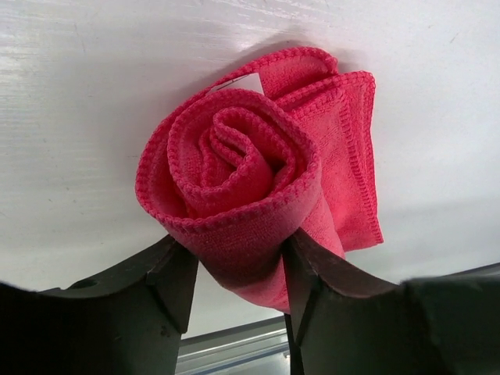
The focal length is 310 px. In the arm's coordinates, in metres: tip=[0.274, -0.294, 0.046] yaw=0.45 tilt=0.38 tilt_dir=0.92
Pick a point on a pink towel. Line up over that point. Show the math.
Pink towel: pixel (235, 164)
Spot straight below the gripper: (240, 225)
Error right in the picture ≈ -0.005 m
Error up in the picture ≈ 0.048 m
Picture right, in the arm's axes = (cos(yaw), sin(yaw)) = (cos(0.45), sin(0.45)) = (0.900, 0.435)
Picture up, in the arm's axes = (-sin(yaw), cos(yaw)) = (-0.435, 0.900)
Move = error right * picture right + error up * picture up = -0.005 * (0.900, 0.435) + 0.048 * (-0.435, 0.900) = (-0.025, 0.041) m
Goal = tip + move = (0.274, -0.294) + (-0.025, 0.041) = (0.249, -0.253) m
Distance to move = sqrt((-0.025)^2 + 0.041^2) = 0.048 m
Lined up already (within 0.02 m)? 0.048 >= 0.02, so no
